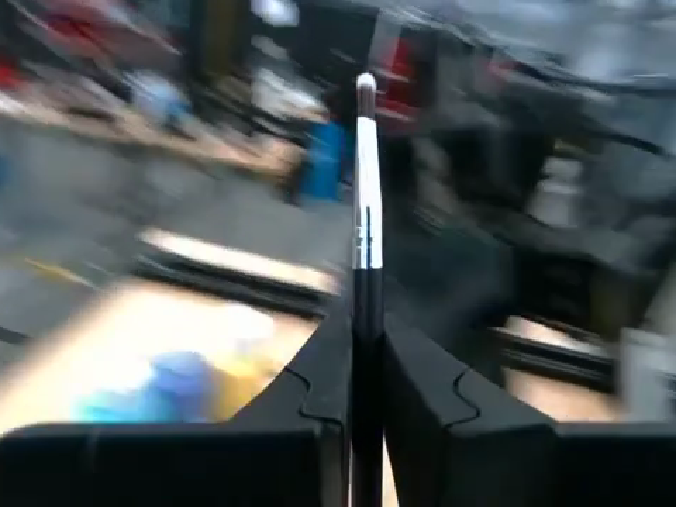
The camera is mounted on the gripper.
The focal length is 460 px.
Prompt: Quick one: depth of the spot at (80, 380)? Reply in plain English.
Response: The spot at (80, 380) has a depth from the camera of 46.7 centimetres.

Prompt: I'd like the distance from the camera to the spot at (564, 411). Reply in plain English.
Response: The spot at (564, 411) lies at roughly 60.2 centimetres from the camera.

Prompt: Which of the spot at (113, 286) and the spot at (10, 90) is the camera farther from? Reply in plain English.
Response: When the spot at (113, 286) and the spot at (10, 90) are compared by camera distance, the farther is the spot at (10, 90).

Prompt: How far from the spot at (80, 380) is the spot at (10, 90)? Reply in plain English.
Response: The distance separating the spot at (10, 90) and the spot at (80, 380) is roughly 220.3 centimetres.

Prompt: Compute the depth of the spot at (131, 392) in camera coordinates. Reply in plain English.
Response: Looking through the camera, the spot at (131, 392) is about 26.7 centimetres away.

